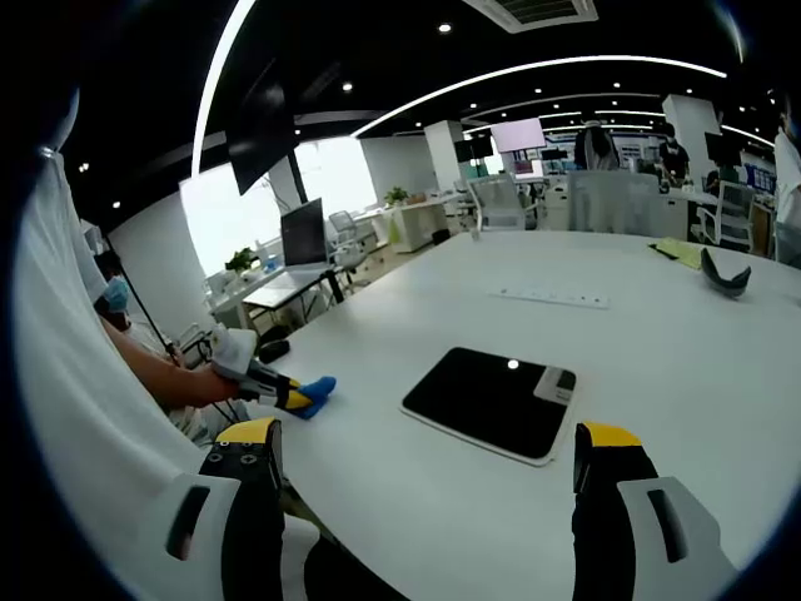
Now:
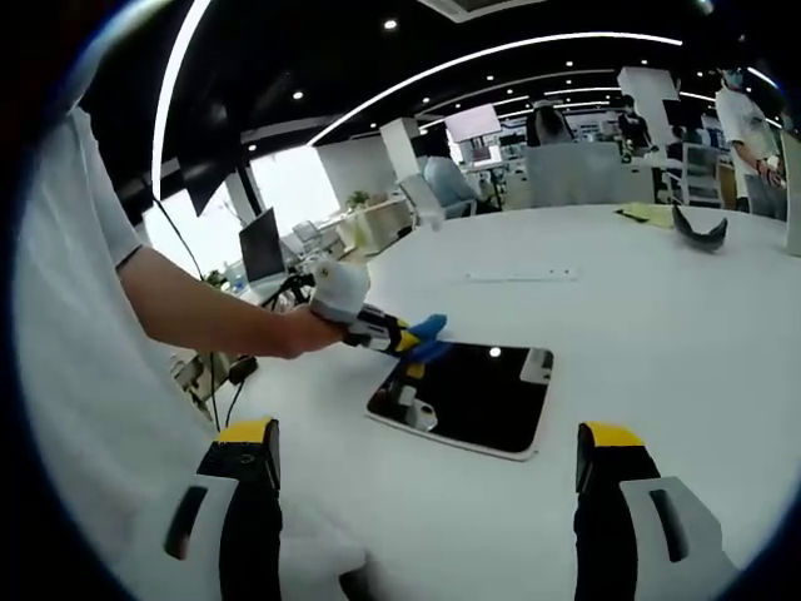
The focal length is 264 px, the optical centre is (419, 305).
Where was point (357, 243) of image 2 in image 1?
[390, 239]
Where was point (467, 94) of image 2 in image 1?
[514, 104]
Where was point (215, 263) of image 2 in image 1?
[248, 242]
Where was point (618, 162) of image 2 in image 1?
[657, 192]
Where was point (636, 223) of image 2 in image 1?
[667, 259]
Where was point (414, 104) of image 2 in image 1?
[461, 108]
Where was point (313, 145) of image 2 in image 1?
[357, 137]
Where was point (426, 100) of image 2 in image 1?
[473, 106]
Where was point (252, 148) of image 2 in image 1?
[297, 132]
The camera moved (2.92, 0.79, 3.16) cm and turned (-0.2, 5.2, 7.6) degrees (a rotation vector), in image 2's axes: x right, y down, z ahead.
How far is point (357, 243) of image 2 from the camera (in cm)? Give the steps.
Match in image 1: (390, 239)
Lens distortion: small
With the camera's turn undone = (390, 239) rotated by (0.2, -5.2, -7.6) degrees = (357, 243)
Disparity in x = 357 − 357 = 0 px, too small to triangulate
Estimated depth ≈ 418.3 cm
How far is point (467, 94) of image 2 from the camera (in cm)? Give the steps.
Match in image 1: (514, 104)
Lens distortion: too large to triangulate
Estimated depth ≈ 425.3 cm
